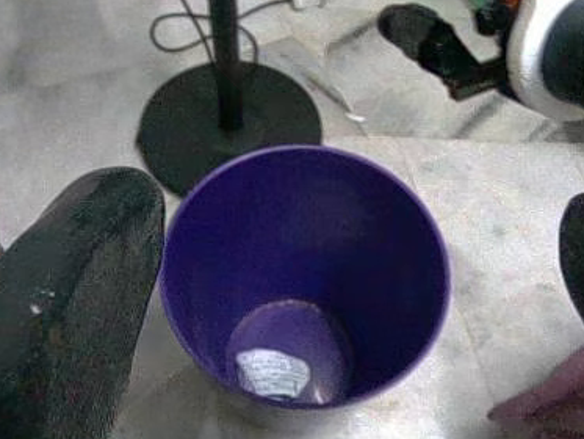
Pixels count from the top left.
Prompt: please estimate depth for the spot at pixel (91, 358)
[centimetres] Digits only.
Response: 7.5

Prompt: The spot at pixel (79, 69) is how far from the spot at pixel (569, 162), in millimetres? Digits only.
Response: 816

